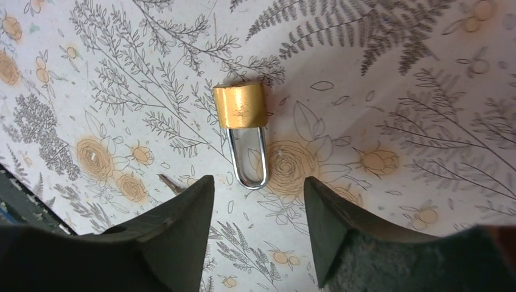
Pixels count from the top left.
Is the pointing axis of your fingers within 5.1 centimetres of the long-shackled padlock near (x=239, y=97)? Answer in JSON.
=> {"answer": true}
please estimate depth for the long-shackled padlock
Give it in cm. A rough figure will do. Answer in JSON.
=> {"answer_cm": 15}
